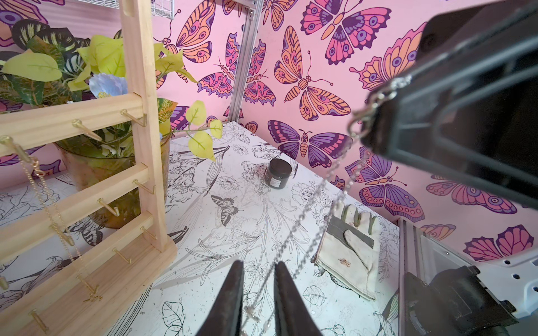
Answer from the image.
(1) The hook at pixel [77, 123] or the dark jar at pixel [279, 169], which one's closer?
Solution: The hook.
